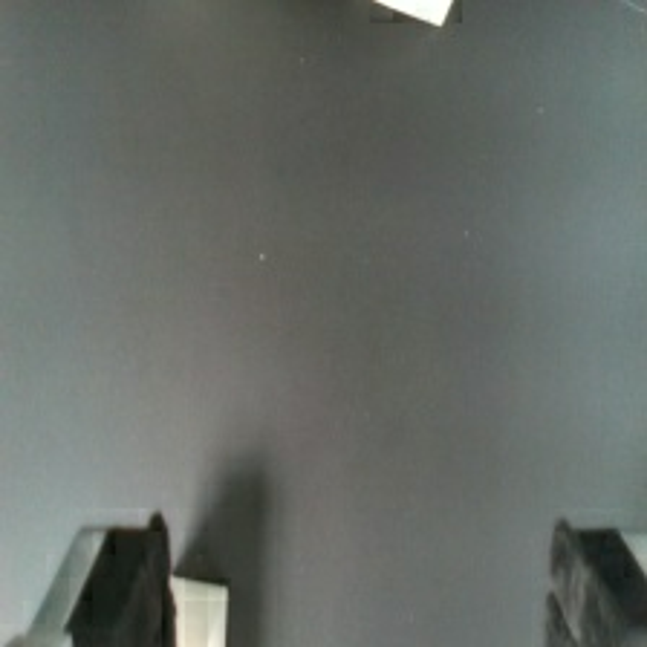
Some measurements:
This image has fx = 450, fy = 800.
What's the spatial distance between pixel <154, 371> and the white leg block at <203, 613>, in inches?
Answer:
About 1.9 in, straight-line.
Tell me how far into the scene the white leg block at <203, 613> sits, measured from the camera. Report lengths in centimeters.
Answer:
It's roughly 15.0 cm from the lens.
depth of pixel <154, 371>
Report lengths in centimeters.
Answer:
Roughly 15.8 cm from the viewpoint.
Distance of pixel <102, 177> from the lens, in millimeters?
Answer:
It's roughly 155 mm from the lens.
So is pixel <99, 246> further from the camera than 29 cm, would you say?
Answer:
No.
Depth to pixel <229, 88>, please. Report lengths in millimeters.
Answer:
The camera is 151 mm from pixel <229, 88>.
